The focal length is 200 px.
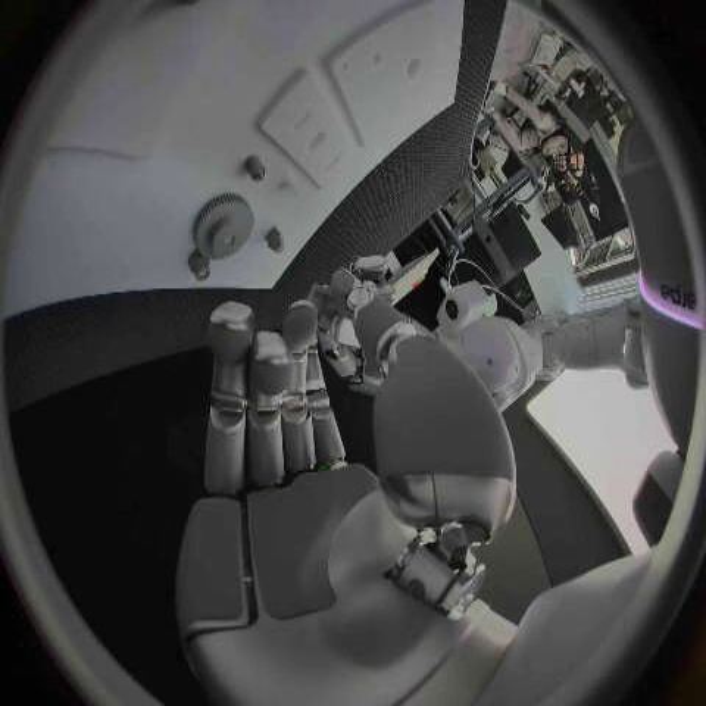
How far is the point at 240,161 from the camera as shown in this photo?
0.119 m

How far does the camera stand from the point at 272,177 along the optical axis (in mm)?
155

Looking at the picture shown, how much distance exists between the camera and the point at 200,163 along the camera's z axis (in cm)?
9.6

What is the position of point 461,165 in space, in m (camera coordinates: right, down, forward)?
(0.276, -0.365, 0.353)

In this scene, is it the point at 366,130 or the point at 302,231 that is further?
the point at 302,231

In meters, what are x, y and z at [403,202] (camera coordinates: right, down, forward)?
(0.124, -0.266, 0.381)

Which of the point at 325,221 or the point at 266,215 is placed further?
the point at 325,221

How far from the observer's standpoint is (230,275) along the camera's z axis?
0.227 m

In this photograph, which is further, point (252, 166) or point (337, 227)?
point (337, 227)

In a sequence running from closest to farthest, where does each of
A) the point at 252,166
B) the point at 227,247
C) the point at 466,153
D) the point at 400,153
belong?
1. the point at 252,166
2. the point at 227,247
3. the point at 400,153
4. the point at 466,153

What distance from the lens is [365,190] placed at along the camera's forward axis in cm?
27.1

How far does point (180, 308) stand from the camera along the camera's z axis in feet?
0.642

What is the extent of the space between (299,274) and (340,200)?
0.150 metres

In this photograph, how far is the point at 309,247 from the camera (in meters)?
0.316

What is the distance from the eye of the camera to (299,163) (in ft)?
0.509

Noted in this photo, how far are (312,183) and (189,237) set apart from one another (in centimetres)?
14.0

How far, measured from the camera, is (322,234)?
0.306 meters

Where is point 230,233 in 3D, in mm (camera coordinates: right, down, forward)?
(-109, -88, 152)

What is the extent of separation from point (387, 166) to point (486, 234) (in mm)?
1061

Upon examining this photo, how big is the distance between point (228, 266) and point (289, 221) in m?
0.089

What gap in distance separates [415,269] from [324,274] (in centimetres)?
110.4

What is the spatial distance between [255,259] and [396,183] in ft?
0.857

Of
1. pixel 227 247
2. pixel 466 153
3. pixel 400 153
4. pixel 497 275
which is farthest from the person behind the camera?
pixel 497 275
